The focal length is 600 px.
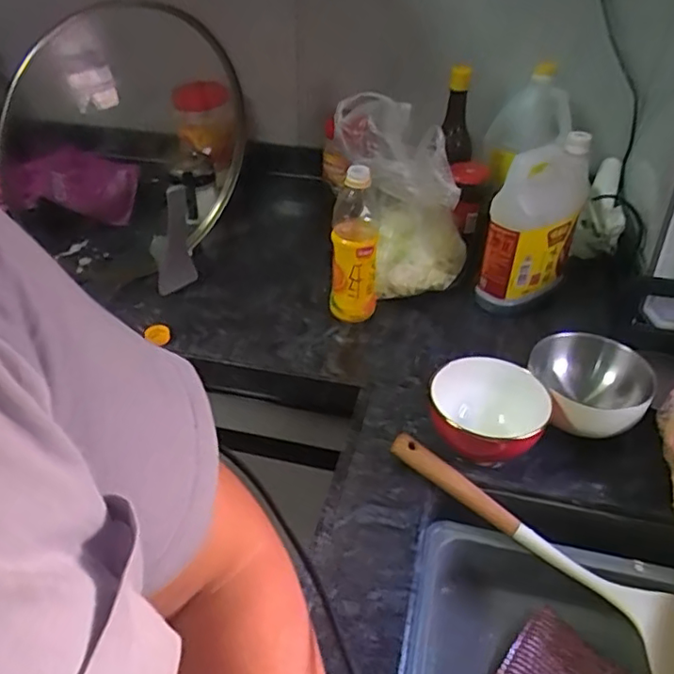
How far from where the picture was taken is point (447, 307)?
0.90 metres

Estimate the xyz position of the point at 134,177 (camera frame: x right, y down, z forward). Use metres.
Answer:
(-0.376, -0.296, 1.118)

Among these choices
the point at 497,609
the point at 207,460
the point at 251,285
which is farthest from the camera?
the point at 251,285

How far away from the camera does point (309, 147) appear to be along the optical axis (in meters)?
1.35

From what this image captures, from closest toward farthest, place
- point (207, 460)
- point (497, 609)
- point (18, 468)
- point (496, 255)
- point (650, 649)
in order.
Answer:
point (18, 468)
point (207, 460)
point (650, 649)
point (497, 609)
point (496, 255)

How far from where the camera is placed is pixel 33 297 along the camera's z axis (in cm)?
20.9

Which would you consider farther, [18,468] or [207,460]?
[207,460]

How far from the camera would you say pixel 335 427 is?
0.82 m

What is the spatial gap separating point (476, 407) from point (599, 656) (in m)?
0.26

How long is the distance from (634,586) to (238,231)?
0.81 metres

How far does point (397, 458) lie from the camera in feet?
2.08

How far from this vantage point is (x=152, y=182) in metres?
1.24

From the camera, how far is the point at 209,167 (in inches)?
44.08

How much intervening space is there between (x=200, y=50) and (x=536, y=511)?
904 mm

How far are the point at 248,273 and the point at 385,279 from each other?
0.22 m

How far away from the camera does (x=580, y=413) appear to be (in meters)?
0.62

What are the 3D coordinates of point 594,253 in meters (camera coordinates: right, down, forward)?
(0.425, -0.138, 0.996)

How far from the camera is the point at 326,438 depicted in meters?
0.84

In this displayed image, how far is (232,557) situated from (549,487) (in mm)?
412

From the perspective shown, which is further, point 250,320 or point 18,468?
point 250,320

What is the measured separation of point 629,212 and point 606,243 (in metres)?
0.10

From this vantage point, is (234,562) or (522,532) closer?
(234,562)

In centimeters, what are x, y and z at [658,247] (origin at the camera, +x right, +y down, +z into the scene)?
(39.0, -10.9, 73.3)
